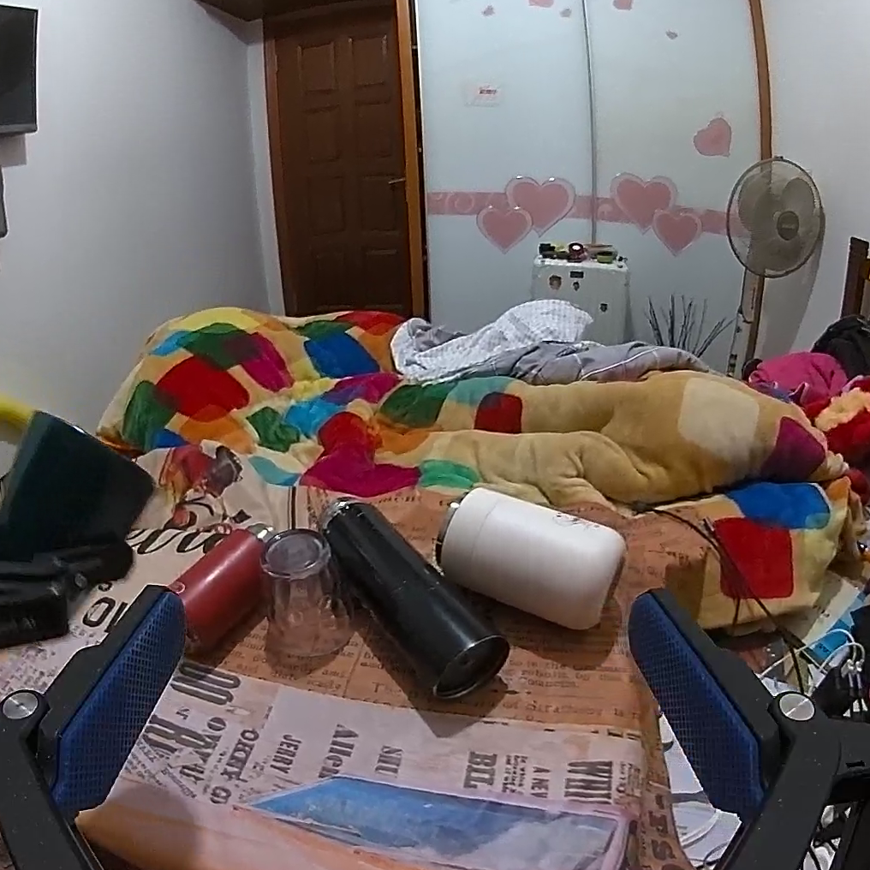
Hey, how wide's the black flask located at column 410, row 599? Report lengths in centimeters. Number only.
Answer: 5.8
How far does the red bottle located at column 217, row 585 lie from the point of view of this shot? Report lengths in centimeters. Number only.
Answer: 41.3
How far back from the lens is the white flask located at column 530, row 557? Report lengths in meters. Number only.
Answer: 0.391
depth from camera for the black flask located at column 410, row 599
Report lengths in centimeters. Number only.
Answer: 37.9
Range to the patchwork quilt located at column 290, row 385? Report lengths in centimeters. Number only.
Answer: 110.1
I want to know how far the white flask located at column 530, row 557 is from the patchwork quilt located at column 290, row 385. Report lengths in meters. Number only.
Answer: 0.812
